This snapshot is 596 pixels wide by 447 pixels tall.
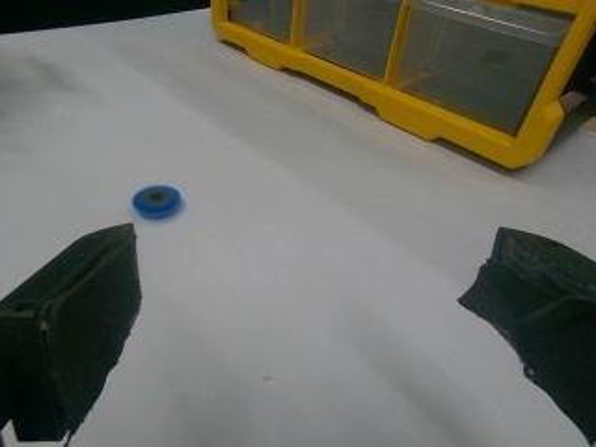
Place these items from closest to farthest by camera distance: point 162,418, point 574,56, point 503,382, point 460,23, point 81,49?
1. point 162,418
2. point 503,382
3. point 574,56
4. point 460,23
5. point 81,49

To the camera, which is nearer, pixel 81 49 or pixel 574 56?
pixel 574 56

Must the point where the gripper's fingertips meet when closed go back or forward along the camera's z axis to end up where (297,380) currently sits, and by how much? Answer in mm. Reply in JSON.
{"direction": "forward", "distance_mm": 56}

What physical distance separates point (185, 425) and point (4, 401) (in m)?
0.103

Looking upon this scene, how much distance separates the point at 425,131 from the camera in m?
0.339

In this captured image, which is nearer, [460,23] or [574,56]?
[574,56]

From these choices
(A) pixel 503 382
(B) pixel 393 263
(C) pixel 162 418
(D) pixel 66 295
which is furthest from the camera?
(B) pixel 393 263

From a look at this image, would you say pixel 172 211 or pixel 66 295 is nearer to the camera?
pixel 66 295

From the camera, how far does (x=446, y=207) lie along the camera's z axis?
0.274 m

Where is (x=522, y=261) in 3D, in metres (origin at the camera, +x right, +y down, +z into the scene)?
(0.046, 0.008, 0.086)

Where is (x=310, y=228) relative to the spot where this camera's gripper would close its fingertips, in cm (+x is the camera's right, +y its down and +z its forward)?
(0.6, -0.4, 13.2)

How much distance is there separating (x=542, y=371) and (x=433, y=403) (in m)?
0.099

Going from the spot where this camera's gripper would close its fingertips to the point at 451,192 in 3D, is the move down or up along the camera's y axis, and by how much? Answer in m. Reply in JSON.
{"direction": "up", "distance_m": 0.028}

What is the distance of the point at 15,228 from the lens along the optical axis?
0.220m

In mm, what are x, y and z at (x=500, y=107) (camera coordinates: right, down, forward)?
(146, -85, 304)

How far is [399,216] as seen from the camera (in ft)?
0.859

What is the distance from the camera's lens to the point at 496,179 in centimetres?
30.7

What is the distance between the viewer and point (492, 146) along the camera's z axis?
0.305 metres

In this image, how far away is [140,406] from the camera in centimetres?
15.3

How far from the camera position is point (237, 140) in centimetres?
31.7

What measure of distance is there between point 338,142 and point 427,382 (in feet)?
0.671

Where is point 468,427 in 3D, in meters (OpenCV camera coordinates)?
(0.066, 0.080, 0.162)

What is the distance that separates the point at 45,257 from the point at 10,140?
143 millimetres

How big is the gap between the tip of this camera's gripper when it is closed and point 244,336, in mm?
86

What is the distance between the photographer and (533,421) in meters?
0.167

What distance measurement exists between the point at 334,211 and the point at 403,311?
0.082 meters
